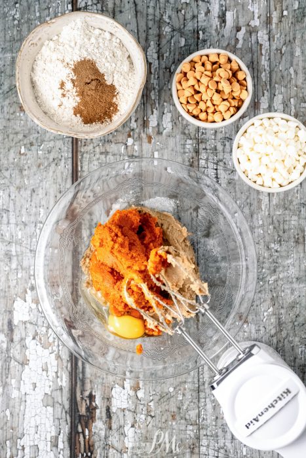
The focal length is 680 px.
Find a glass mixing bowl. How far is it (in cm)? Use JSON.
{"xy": [208, 245], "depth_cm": 81.8}
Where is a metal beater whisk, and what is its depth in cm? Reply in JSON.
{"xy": [177, 311], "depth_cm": 76.3}
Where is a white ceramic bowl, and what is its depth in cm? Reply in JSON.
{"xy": [50, 33], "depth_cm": 78.2}
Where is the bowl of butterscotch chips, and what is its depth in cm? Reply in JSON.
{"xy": [211, 88], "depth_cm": 79.1}
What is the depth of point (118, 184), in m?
0.809
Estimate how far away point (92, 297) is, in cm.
80.3
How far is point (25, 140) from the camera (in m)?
0.838
